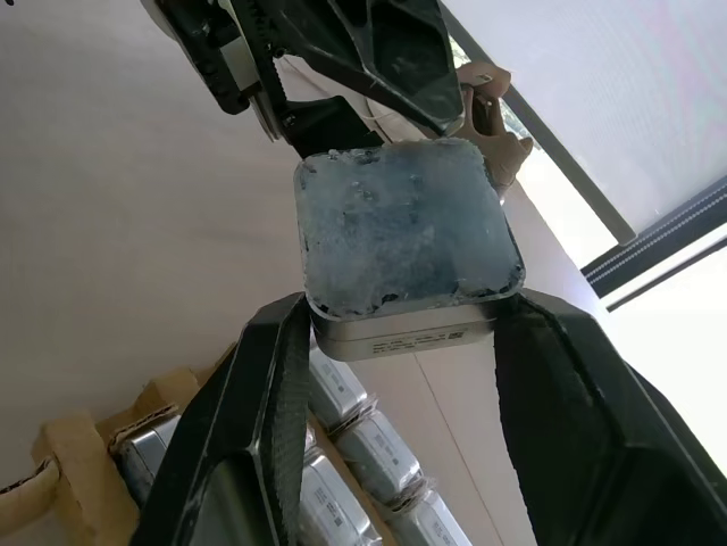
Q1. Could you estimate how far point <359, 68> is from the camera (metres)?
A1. 0.098m

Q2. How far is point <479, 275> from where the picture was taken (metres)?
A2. 0.091m

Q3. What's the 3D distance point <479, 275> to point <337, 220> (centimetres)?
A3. 3.2cm

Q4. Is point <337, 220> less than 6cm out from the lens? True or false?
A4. false

